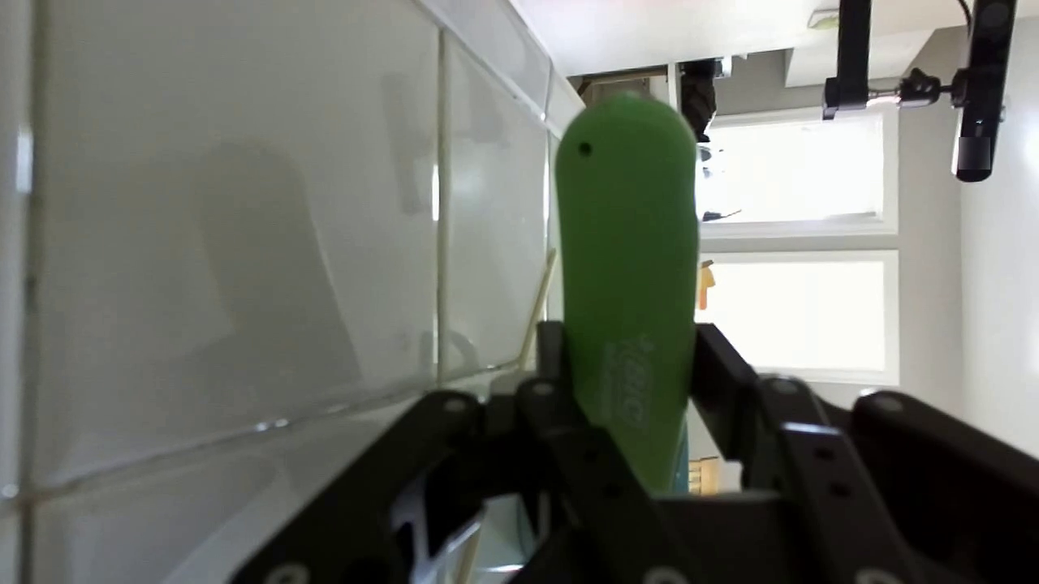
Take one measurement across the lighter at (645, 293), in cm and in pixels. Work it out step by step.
Actual size ≈ 3.3 cm
Opposite edges: (562, 297), (695, 292)
Apparent size = √((695 − 562)² + (297 − 292)²) = 133 px
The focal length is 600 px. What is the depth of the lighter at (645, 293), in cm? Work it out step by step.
Distance from the camera = focal length × actual size / apparent size = 600 × 3.3 / 133 = 14.9 cm
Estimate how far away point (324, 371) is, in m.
0.13
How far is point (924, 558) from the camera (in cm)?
7.7
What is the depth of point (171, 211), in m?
0.10
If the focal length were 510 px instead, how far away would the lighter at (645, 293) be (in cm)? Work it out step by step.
Distance from the camera = focal length × actual size / apparent size = 510 × 3.3 / 133 = 12.7 cm
